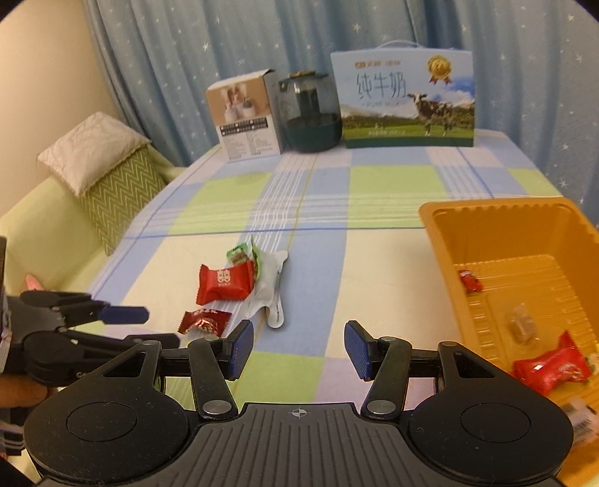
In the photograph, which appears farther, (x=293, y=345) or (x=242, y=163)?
(x=242, y=163)

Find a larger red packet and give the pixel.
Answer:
[550, 369]

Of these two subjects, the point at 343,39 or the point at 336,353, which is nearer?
the point at 336,353

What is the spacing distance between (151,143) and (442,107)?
1.416 m

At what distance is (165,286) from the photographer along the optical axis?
0.346m

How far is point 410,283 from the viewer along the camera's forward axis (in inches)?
10.64

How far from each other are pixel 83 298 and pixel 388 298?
0.979 ft

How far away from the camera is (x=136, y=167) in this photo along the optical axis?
1.060 m

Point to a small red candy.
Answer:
[470,280]

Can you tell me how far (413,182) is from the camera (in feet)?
1.314

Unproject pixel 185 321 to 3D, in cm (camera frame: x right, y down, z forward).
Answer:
(-12.0, 6.6, 27.7)

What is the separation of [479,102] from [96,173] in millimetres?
1358

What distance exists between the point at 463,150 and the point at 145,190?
1192 mm

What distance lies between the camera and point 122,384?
0.190 feet

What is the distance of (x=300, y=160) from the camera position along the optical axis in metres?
0.539

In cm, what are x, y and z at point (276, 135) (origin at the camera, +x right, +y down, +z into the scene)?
(-4.7, -26.3, 55.3)

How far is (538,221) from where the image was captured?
0.228 metres

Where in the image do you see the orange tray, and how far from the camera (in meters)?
(498, 229), 0.242 meters

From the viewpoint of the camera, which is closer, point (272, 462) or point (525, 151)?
point (272, 462)

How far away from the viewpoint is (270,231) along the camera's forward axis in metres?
0.382
